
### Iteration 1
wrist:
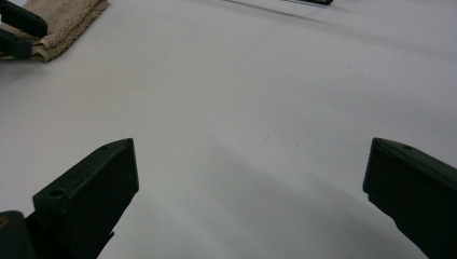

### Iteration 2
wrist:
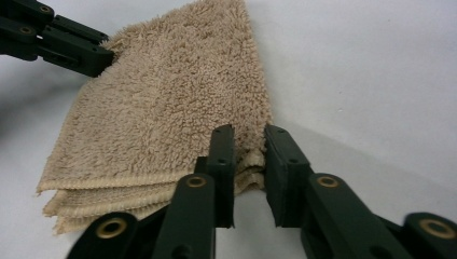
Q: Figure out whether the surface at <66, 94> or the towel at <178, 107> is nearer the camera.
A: towel at <178, 107>
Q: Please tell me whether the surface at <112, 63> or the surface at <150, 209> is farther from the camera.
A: surface at <112, 63>
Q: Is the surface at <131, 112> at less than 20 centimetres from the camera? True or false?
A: true
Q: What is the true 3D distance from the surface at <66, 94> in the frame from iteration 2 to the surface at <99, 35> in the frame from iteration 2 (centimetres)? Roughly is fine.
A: 6
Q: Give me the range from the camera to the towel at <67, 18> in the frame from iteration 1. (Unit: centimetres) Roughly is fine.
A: 29
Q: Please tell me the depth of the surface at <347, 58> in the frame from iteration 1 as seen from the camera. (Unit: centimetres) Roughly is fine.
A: 17
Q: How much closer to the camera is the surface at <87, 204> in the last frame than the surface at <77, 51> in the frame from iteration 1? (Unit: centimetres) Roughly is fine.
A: 16
